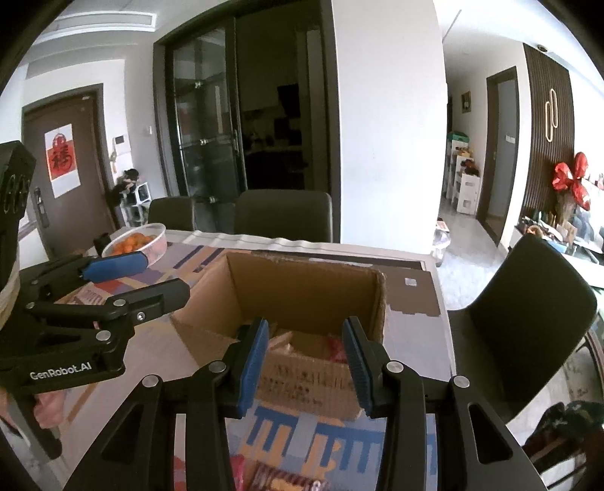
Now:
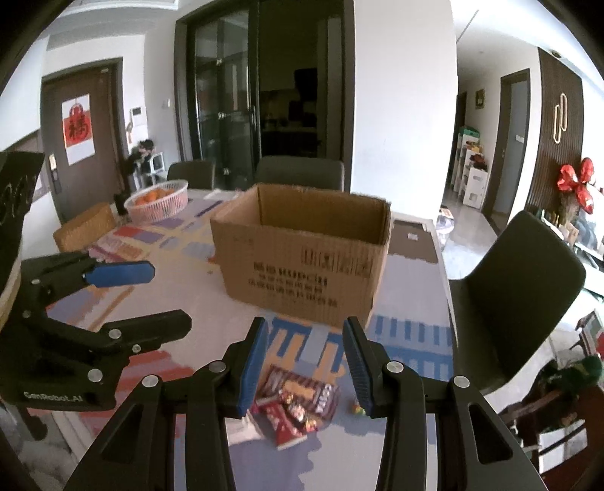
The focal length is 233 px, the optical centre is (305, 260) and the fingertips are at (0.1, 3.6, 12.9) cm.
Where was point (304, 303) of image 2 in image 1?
[287, 399]
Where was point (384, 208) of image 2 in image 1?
[377, 281]
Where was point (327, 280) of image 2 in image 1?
[308, 389]
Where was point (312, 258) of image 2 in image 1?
[287, 372]
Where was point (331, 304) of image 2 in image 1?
[316, 403]
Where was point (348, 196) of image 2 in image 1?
[333, 266]
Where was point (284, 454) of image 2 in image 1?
out of view
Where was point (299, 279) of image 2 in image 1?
[277, 384]
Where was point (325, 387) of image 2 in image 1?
[314, 484]
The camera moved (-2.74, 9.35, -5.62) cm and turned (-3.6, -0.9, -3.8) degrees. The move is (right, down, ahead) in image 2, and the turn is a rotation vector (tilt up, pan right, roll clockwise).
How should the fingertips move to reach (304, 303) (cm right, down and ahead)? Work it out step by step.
Same point in image 1: (287, 399)
Lens distortion: too large to triangulate
Depth ~ 31.5 cm
Right of the camera = (x - centre x) * depth / focal length = (304 - 305) * 31.5 / 233 = -0.1 cm
Down from the camera = (y - centre y) * depth / focal length = (303 - 260) * 31.5 / 233 = 5.8 cm
From the fingertips = (right, down, depth) - fingertips = (-0.1, 5.8, 31.5) - (0.1, 3.6, 12.9) = (-0.2, 2.2, 18.6) cm
Would the fingertips close on that exact spot? no
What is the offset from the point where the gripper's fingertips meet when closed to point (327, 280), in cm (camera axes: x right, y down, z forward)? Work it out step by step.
Same point in image 1: (308, 389)
Lens distortion: too large to triangulate
Depth ~ 27.5 cm
Right of the camera = (x - centre x) * depth / focal length = (327 - 305) * 27.5 / 233 = 2.6 cm
Down from the camera = (y - centre y) * depth / focal length = (280 - 260) * 27.5 / 233 = 2.4 cm
From the fingertips = (right, down, depth) - fingertips = (2.6, 2.4, 27.5) - (0.1, 3.6, 12.9) = (2.5, -1.2, 14.6) cm
Would the fingertips close on that exact spot? no
